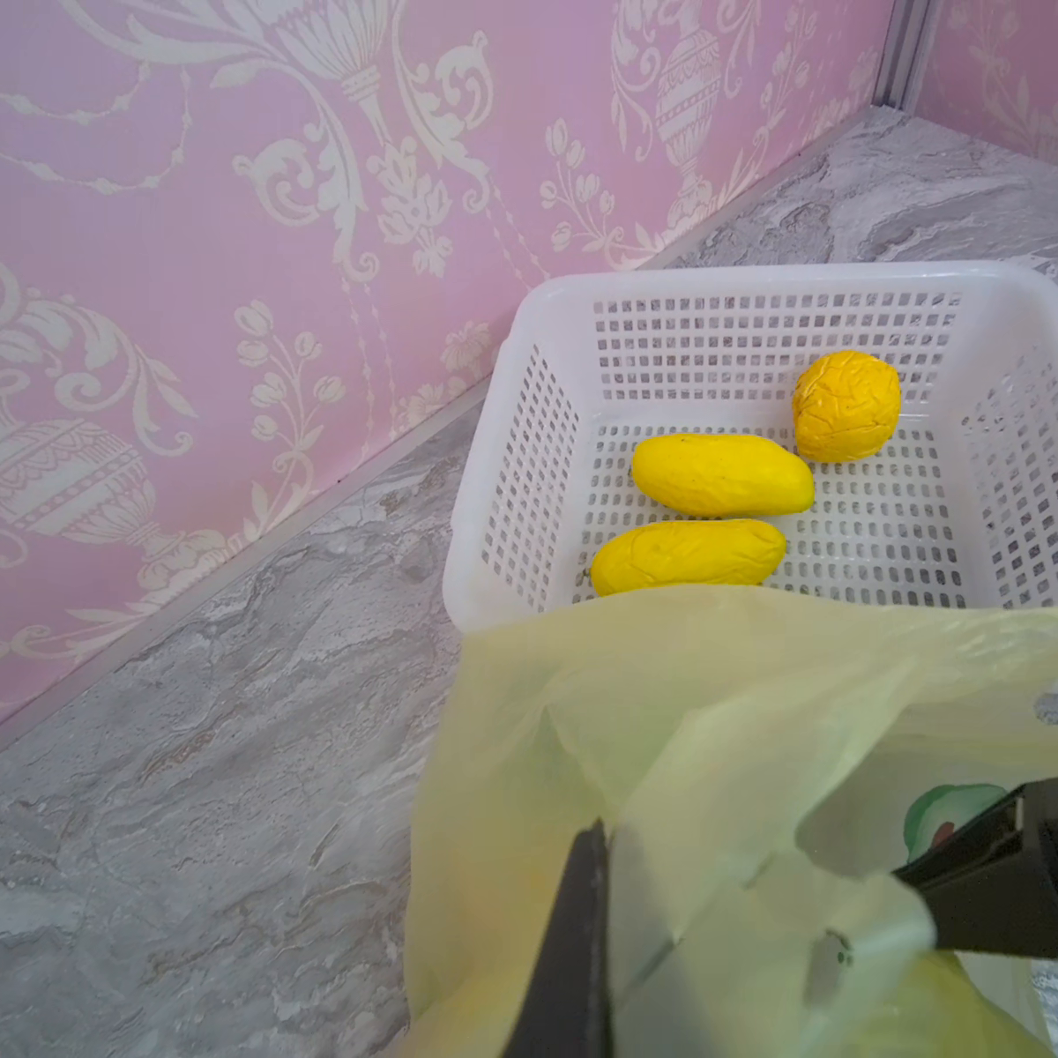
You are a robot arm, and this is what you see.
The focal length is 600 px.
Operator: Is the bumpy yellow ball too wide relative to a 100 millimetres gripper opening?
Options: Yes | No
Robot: No
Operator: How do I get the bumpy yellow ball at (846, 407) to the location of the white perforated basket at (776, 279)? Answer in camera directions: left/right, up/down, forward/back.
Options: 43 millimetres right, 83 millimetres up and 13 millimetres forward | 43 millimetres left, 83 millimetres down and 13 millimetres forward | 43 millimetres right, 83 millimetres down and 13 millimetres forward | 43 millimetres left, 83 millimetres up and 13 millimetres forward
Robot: 43 millimetres left, 83 millimetres up and 13 millimetres forward
